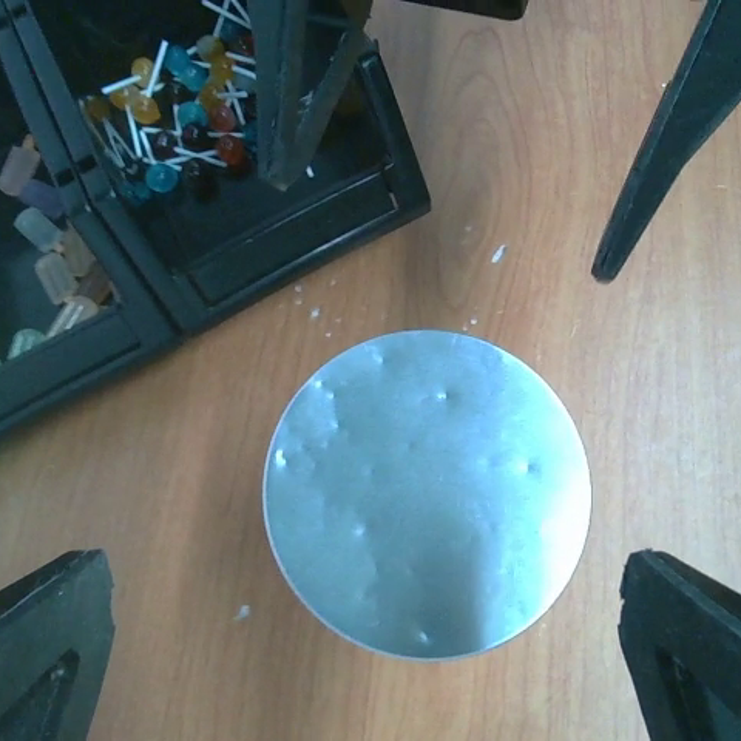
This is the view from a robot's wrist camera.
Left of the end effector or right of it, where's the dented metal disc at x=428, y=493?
right

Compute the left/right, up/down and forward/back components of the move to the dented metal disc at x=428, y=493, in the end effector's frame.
right by 15 mm, down by 21 mm, forward by 54 mm

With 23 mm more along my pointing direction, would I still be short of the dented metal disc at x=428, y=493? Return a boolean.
true

